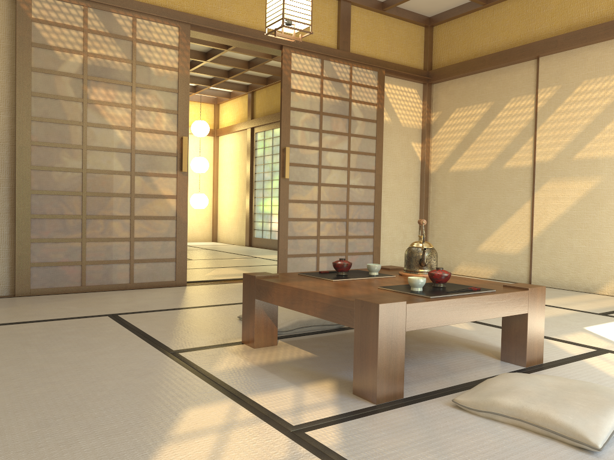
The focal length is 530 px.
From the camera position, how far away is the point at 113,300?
3780 mm

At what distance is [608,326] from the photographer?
10.6 ft

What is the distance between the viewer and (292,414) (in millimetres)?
1725

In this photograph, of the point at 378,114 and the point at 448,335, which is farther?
the point at 378,114

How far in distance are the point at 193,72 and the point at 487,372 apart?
25.0 ft

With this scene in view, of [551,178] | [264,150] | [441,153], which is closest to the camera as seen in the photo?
[551,178]

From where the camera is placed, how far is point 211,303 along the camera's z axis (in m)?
3.74

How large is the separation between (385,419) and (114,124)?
11.3 ft

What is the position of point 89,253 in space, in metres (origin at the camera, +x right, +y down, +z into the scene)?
(-1.71, 0.18, 4.18)

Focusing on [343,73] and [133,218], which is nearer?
[133,218]

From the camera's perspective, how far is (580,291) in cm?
476

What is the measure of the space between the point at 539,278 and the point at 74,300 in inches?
164

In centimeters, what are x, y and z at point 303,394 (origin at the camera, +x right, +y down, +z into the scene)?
(-1, 59, 192)

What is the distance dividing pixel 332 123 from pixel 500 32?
2005mm

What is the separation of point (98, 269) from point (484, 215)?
392 cm

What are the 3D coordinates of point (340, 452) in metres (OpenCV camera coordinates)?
(0.09, 0.61, 1.46)

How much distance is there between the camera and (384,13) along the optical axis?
5909 mm

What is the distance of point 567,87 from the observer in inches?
195

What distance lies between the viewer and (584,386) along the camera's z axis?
72.5 inches

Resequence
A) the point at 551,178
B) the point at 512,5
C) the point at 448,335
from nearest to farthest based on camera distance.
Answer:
the point at 448,335 → the point at 551,178 → the point at 512,5

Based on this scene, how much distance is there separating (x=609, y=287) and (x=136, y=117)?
4290 mm

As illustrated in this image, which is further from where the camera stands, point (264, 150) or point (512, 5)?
point (264, 150)

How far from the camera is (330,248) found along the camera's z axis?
552 cm
